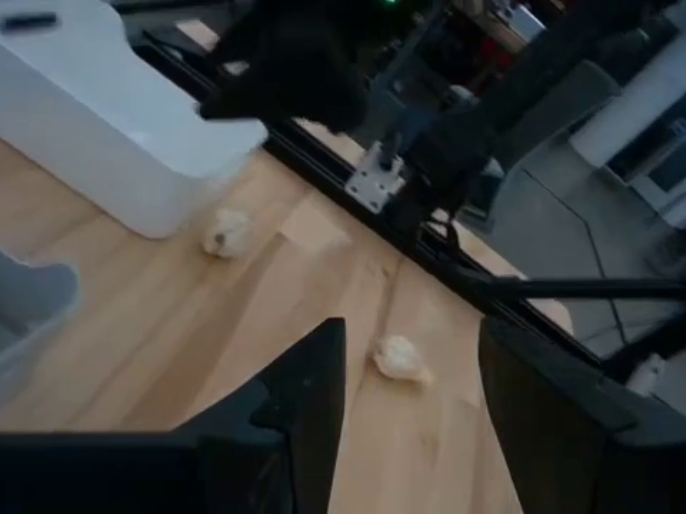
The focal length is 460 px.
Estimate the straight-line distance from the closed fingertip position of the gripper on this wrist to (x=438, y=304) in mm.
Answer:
463

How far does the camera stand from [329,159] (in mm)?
609

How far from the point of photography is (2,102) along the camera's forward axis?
348 millimetres

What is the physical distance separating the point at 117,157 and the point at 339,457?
273mm

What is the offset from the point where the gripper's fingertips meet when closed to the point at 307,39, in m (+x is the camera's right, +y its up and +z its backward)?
(-0.034, 0.126, -0.118)

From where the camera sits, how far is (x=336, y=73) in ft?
0.781

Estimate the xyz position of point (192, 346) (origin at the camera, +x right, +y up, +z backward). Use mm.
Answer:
(-109, -65, -345)

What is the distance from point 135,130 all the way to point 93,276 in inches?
7.11

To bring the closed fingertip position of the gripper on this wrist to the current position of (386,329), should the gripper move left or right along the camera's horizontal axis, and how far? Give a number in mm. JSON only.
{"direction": "right", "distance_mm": 28}

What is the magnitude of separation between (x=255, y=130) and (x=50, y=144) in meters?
0.160

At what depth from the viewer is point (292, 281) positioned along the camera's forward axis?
0.447 m

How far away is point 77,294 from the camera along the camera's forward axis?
0.234 metres

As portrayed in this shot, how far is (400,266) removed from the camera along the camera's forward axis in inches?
22.42

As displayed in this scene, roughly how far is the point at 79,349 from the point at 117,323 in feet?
0.099

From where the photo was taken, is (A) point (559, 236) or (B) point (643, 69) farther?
(B) point (643, 69)

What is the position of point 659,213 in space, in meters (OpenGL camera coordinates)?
(3.620, 0.500, -5.024)

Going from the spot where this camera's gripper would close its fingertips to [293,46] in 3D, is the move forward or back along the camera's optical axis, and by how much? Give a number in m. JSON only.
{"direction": "forward", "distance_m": 0.120}

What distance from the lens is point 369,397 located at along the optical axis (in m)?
0.404

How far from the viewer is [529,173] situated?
14.061ft

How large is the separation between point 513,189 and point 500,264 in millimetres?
3313

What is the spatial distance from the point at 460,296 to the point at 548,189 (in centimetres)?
416.6

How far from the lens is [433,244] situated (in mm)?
612

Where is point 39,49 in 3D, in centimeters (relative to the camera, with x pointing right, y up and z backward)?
(-25.2, 17.3, -40.2)

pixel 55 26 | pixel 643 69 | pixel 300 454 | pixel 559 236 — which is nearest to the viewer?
pixel 300 454

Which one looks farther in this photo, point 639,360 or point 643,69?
point 643,69

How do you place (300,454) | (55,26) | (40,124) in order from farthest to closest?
(55,26)
(40,124)
(300,454)

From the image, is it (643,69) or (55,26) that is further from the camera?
(643,69)
